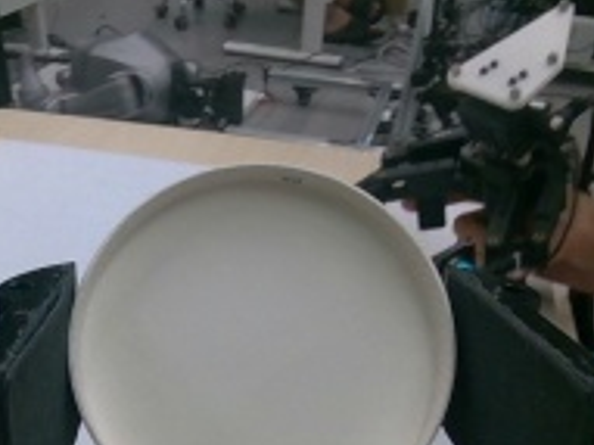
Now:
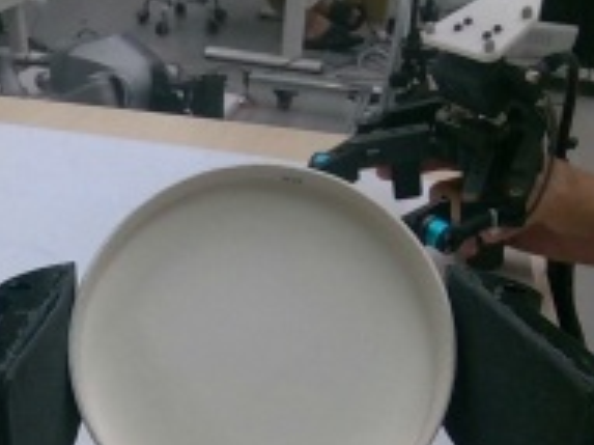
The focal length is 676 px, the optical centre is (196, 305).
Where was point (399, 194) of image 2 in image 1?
[423, 224]
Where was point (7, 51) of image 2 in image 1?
[27, 48]
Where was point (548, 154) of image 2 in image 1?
[572, 190]
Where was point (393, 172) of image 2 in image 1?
[418, 205]
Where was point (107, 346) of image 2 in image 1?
moved
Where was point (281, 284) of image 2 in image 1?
moved
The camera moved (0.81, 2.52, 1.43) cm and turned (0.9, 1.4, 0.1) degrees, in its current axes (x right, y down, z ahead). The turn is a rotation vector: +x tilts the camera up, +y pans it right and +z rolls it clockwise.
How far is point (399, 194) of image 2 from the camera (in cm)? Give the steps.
In image 1: (423, 224)
Lens distortion: small
With the camera's turn undone = (423, 224) rotated by (-0.9, -1.4, -0.1) degrees = (404, 235)
Parallax in y = 235 - 194 = 41 px
Pixels from centre = 235 - 305 = -70 px
Depth = (focal length * move down - pixels from centre * move ahead) / parallax = (676 * 2.52 - (-70) * 1.43) / 41 = (1703.52 - (-100.1)) / 41 = 1803.62 / 41 = 44.0 cm
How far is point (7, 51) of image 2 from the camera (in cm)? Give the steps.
In image 1: (27, 48)
Lens distortion: small
With the camera's turn undone = (27, 48) rotated by (-0.9, -1.4, -0.1) degrees = (10, 59)
Parallax in y = 59 - 51 = 8 px, too small to triangulate
Depth by eye: about 263.4 cm
